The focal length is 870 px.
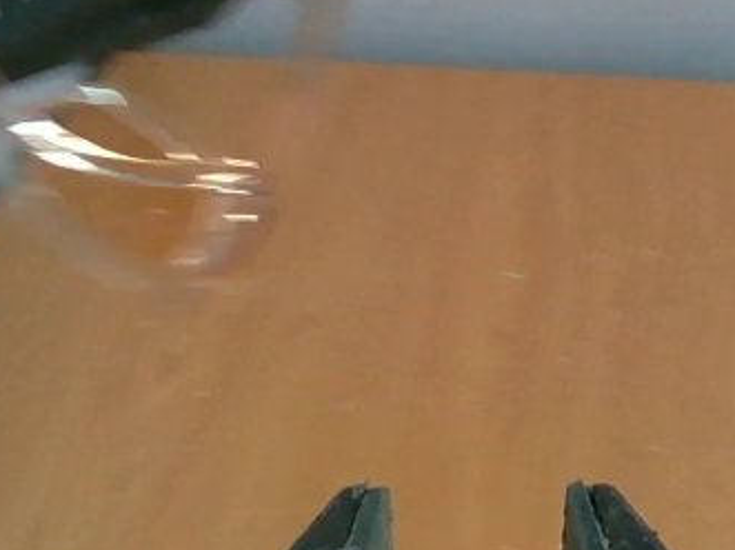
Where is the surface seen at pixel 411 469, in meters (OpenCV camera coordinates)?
(0.024, 0.102, 0.465)

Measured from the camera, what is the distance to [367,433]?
484 mm

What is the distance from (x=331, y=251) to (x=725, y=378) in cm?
26.3

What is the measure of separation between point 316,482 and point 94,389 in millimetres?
152

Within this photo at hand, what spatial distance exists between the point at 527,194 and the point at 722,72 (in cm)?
25.3

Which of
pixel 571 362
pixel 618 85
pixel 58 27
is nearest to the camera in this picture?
pixel 58 27

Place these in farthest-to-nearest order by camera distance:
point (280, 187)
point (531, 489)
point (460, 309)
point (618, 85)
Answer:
point (618, 85), point (280, 187), point (460, 309), point (531, 489)

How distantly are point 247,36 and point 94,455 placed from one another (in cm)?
45.1

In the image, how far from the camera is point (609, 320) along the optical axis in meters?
0.521

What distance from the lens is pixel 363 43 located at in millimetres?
790

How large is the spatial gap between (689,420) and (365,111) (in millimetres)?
366

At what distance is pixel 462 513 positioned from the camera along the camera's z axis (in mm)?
443

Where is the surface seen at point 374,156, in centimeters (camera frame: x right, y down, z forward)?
(0.6, -9.0, 66.1)

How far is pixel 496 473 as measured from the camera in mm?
456

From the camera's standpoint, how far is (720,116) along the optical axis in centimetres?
65.2

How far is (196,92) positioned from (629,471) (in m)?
0.486

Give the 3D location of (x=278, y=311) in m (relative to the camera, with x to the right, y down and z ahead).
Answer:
(-0.054, 0.022, 0.557)

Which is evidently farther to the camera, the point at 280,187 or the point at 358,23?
the point at 358,23

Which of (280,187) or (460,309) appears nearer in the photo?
(460,309)

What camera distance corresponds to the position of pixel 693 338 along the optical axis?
0.504 m

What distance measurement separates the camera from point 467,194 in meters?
0.618

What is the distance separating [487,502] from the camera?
445mm

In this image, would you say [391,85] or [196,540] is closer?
[196,540]
